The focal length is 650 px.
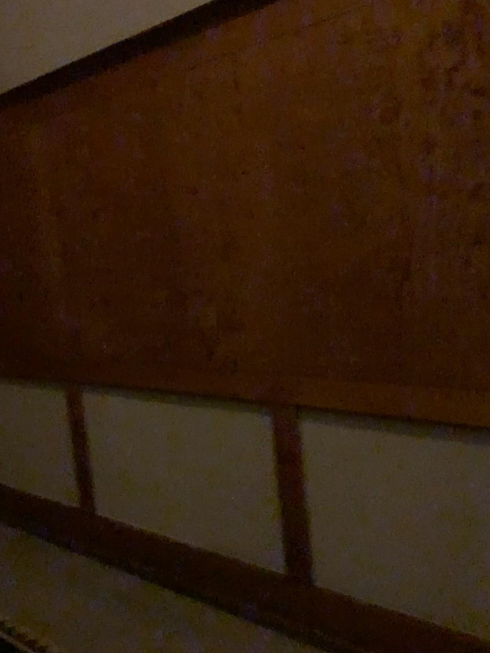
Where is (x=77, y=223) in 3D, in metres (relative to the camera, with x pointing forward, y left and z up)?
(2.86, 0.74, 0.46)

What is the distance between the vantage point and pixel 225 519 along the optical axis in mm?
2592

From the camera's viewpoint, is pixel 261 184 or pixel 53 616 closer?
pixel 261 184

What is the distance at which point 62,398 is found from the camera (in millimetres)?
3195

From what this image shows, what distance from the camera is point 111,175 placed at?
2.67 m

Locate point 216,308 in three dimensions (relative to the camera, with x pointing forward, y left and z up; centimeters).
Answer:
(241, 11, 7)

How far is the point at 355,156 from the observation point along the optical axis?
6.39 feet

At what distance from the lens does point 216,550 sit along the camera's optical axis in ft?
8.67

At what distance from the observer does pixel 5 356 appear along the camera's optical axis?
11.4 ft

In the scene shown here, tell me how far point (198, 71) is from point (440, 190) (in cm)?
101

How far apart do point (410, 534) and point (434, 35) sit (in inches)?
57.9

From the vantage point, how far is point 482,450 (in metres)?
1.87

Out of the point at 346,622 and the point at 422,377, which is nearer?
the point at 422,377

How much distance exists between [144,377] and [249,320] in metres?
0.67

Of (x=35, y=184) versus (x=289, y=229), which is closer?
(x=289, y=229)

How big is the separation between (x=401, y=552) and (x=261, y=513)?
57 centimetres

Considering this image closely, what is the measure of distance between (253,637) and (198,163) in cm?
175

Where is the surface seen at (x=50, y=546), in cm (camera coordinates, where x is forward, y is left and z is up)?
(332, 100, -113)

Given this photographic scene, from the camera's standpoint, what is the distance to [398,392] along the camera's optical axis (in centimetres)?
199

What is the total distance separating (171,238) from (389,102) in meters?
1.00

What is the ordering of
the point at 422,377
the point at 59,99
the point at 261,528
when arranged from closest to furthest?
the point at 422,377 → the point at 261,528 → the point at 59,99

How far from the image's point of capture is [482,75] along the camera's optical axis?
169 cm

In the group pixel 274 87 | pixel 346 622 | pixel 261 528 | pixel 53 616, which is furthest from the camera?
pixel 53 616
